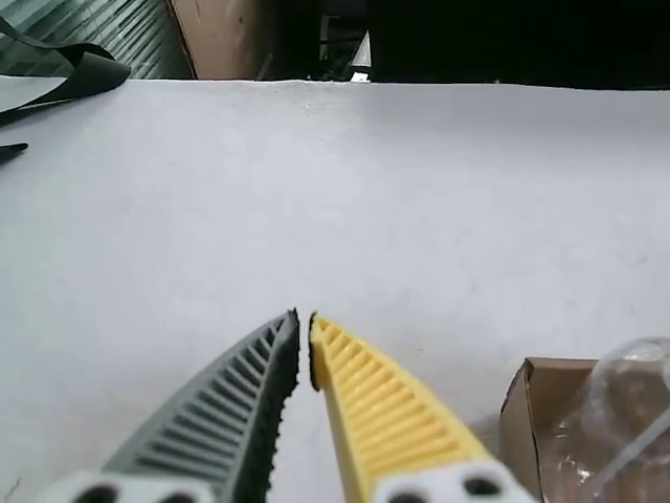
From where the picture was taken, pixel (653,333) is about 0.229 m away.
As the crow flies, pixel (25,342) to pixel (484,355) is 0.231 m.
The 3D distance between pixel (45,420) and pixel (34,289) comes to 0.083 m.
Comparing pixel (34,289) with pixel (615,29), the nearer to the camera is pixel (34,289).
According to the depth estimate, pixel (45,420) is 0.216 m from the camera.
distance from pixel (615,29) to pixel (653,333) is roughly 0.334 m
